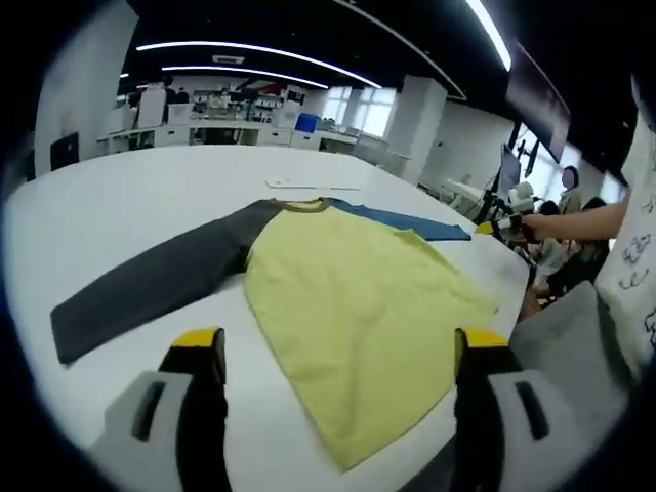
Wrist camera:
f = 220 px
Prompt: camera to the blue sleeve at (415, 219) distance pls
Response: 58.1 centimeters

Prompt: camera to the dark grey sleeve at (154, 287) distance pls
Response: 17.8 centimeters

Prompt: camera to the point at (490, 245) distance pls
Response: 61.3 centimeters

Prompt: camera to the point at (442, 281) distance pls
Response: 34.2 centimeters

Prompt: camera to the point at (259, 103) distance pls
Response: 507.9 centimeters

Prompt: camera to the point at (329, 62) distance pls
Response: 415.0 centimeters

